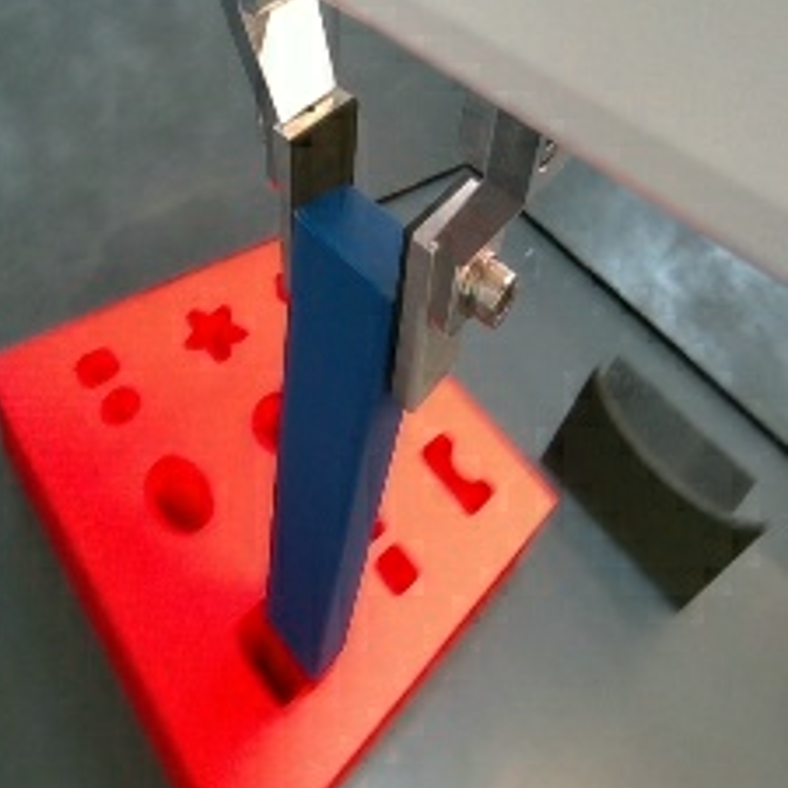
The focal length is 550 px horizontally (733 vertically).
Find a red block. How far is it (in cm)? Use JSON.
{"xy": [141, 432], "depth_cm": 28.1}
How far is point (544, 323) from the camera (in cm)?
51.2
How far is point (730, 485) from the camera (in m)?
0.409
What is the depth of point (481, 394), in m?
0.437
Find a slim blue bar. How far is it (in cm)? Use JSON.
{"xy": [341, 418], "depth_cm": 14.7}
